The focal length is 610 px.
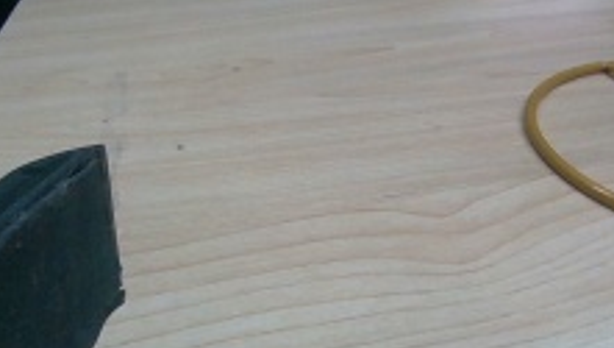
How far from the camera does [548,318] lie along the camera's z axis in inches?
6.94

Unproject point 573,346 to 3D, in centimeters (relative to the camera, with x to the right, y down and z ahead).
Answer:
(7.6, 4.9, 16.7)

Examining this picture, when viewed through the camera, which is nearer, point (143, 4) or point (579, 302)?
point (579, 302)

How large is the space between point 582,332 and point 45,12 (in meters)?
0.42

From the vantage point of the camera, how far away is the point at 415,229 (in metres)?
0.21

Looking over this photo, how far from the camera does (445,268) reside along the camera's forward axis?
0.20 m

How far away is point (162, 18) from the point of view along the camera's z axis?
0.42 metres

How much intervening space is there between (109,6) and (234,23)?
10.7cm

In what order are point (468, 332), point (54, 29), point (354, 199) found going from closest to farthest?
1. point (468, 332)
2. point (354, 199)
3. point (54, 29)

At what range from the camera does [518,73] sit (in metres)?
0.32

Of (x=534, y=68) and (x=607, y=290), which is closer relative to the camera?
(x=607, y=290)

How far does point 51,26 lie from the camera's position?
0.42m

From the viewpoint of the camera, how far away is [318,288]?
0.634 feet

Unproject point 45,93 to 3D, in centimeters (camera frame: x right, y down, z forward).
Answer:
(-13.7, -4.3, 32.6)

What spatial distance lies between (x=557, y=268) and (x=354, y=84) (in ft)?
0.52

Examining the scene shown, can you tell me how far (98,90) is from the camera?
1.075 ft

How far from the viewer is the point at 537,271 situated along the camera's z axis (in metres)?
0.19

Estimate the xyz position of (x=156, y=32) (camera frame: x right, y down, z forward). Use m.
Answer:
(-0.097, -0.093, 0.398)

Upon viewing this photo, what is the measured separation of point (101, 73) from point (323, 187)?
172 millimetres

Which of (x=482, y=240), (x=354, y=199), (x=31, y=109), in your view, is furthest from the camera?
(x=31, y=109)

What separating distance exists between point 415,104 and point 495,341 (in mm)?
150

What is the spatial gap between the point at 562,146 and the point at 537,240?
0.07m

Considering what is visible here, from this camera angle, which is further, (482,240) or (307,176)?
(307,176)
